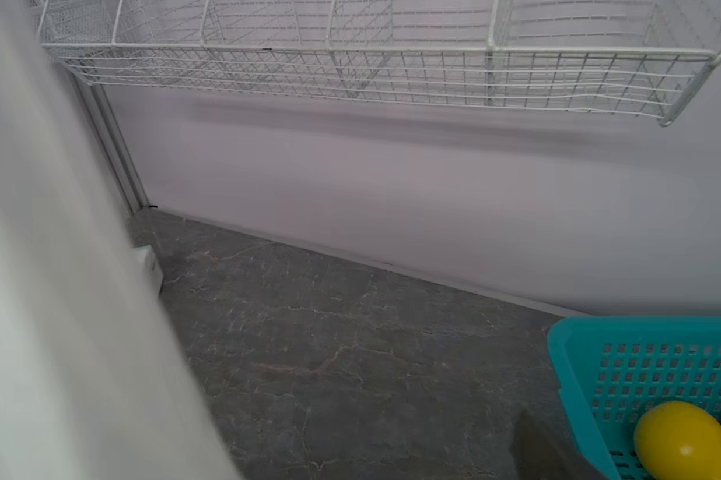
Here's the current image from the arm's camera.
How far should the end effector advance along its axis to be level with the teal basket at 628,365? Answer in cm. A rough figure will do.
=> 17 centimetres
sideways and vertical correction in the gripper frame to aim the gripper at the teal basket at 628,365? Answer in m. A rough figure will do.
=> 0.24 metres right and 0.16 metres down
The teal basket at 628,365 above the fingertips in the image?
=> yes
